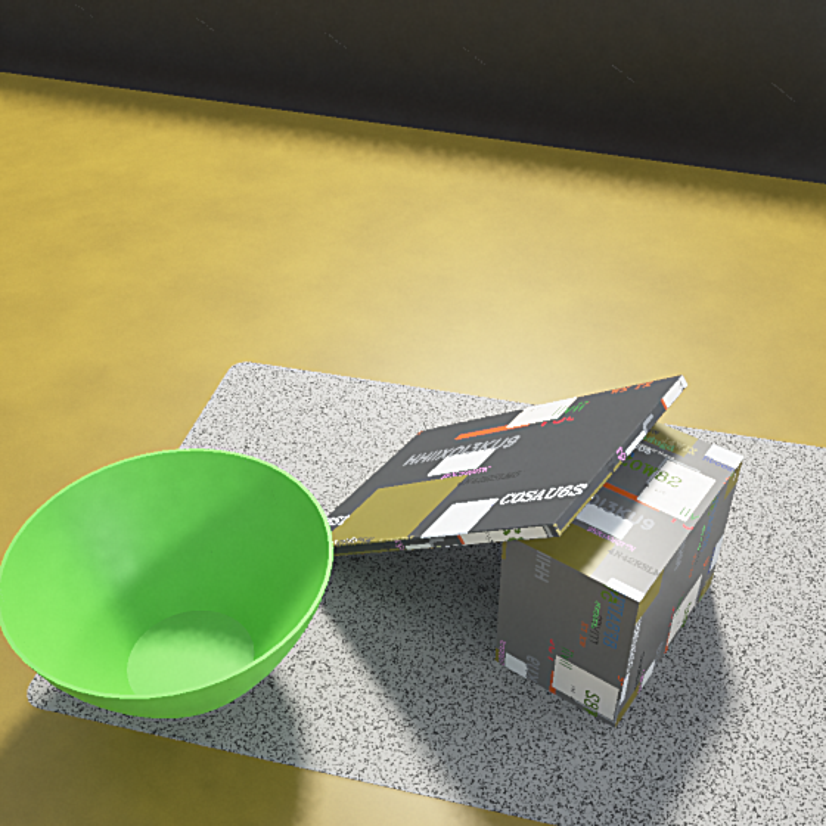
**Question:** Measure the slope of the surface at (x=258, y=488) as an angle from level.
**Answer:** 67°

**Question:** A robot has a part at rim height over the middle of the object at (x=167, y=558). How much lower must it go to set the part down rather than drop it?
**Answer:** 63 mm

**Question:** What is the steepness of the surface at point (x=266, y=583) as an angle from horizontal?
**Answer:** 56°

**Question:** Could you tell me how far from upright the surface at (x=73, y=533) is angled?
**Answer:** 25°

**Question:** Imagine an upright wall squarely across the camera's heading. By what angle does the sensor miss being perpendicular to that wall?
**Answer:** 50°

